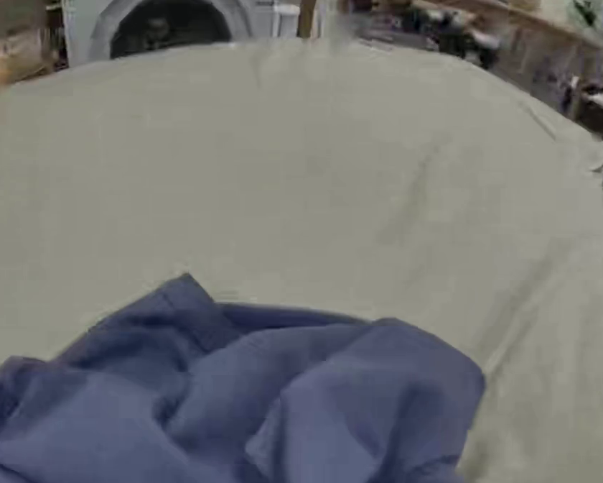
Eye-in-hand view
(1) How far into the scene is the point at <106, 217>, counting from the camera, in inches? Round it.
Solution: ~11 inches
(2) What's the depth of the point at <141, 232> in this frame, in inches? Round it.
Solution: ~11 inches
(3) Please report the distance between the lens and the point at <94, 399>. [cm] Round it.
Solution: ~11 centimeters
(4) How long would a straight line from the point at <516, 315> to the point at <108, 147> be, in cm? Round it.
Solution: ~38 centimeters
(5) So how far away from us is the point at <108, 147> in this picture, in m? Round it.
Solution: ~0.37 meters
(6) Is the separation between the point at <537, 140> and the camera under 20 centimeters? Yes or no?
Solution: No
